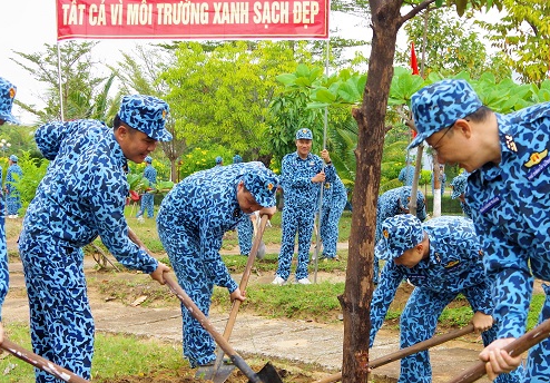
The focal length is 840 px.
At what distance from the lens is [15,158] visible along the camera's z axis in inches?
702

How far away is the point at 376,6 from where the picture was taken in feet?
12.5

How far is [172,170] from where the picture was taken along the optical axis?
3153 centimetres

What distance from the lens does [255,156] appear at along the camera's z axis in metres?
27.8

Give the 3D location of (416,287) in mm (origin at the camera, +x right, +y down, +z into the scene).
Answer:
(863, 585, 5043)

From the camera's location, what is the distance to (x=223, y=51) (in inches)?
1063

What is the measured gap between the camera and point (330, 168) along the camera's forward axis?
470 inches

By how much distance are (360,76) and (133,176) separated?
8587mm

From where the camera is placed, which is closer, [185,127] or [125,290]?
[125,290]

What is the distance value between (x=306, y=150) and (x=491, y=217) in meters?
8.61

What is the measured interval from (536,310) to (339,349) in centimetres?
241

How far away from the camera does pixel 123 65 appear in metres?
36.1

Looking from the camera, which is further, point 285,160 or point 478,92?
point 285,160

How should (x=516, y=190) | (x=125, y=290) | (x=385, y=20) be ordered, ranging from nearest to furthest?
(x=516, y=190)
(x=385, y=20)
(x=125, y=290)

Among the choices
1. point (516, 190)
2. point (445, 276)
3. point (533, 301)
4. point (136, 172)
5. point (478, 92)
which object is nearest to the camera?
point (516, 190)

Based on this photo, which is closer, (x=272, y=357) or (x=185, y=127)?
(x=272, y=357)

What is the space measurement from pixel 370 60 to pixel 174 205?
261 centimetres

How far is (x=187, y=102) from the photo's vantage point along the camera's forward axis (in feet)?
88.2

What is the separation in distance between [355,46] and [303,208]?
2481 cm

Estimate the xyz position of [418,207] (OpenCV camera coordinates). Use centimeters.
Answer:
(163, 18, 946)

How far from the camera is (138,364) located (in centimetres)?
630

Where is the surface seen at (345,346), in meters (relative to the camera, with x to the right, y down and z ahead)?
(0.33, 0.73, 3.91)

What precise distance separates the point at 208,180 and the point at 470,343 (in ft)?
9.28
